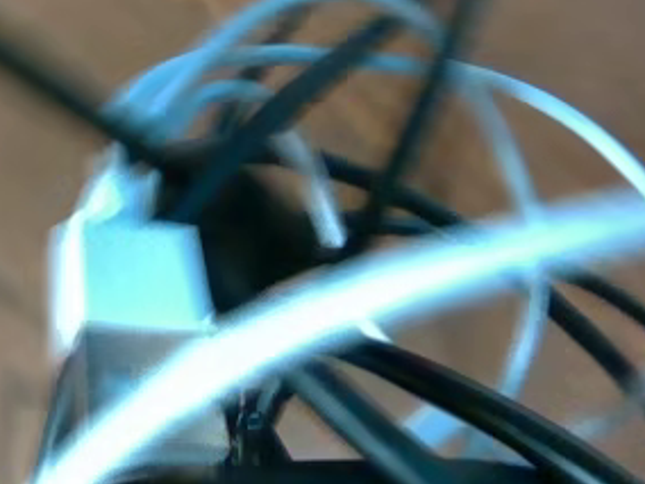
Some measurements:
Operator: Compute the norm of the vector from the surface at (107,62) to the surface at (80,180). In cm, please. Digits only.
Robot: 8.4
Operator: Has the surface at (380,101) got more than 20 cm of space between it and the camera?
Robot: yes
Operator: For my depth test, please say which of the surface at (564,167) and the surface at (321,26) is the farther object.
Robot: surface at (321,26)
